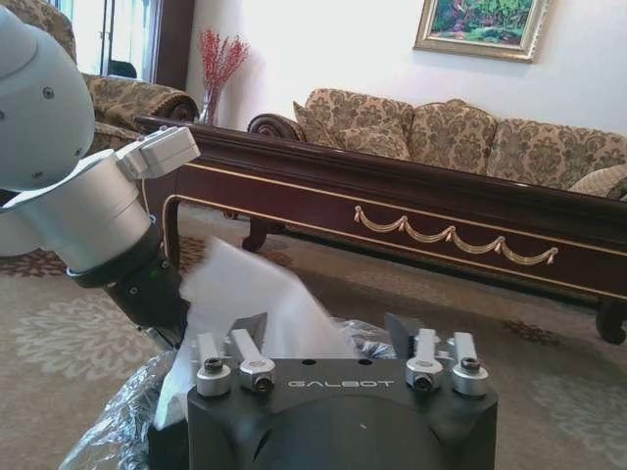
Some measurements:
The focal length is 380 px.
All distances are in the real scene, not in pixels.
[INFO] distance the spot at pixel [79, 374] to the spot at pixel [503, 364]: 42.3 inches
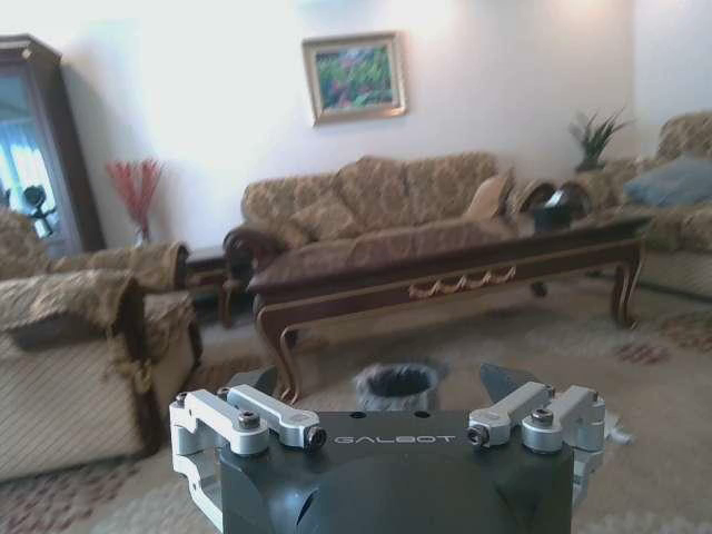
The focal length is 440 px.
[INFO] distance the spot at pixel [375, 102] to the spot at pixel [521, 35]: 55.7 inches
